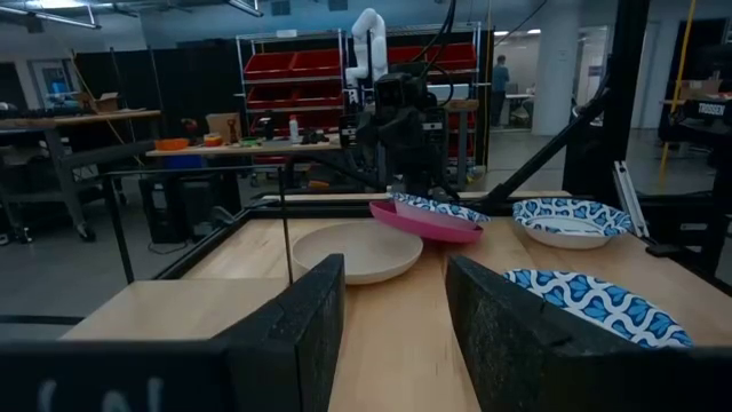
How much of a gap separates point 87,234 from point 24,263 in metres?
0.457

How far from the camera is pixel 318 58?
3.224 m

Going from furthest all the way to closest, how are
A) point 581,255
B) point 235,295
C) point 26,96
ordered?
point 26,96 > point 581,255 > point 235,295

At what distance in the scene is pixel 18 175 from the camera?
2.809 metres

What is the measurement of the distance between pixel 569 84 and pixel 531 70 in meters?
0.410

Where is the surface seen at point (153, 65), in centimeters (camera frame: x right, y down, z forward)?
(-206.4, -138.5, 352.2)

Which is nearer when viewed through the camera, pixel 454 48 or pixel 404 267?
pixel 404 267

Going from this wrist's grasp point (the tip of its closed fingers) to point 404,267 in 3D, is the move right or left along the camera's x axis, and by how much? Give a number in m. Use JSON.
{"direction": "right", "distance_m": 0.040}

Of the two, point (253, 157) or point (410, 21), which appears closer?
point (253, 157)

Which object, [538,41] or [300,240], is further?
[538,41]

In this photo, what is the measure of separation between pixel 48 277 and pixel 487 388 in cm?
298.6

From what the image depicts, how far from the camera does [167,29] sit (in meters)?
3.997

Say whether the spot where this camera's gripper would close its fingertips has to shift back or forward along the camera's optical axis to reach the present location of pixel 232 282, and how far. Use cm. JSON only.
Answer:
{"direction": "forward", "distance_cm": 32.6}

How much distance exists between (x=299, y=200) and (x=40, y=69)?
4.429m

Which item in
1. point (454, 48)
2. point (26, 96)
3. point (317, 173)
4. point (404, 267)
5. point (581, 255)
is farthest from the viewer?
point (26, 96)

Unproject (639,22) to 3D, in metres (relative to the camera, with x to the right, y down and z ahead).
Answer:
(0.467, -0.323, 0.630)

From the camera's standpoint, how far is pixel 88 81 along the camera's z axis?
11.877ft

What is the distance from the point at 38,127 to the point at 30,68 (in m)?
1.664

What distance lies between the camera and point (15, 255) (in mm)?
2622

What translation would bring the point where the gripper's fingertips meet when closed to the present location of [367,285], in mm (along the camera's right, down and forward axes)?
(-11, 85, 402)

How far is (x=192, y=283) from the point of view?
1.411 feet

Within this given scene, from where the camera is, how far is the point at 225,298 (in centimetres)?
40.1

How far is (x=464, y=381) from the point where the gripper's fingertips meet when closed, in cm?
27.5

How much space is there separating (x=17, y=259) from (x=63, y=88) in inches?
83.37

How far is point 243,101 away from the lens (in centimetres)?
346.5

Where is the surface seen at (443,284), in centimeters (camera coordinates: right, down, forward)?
(10.2, 10.2, 50.7)

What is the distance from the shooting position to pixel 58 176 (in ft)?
8.995
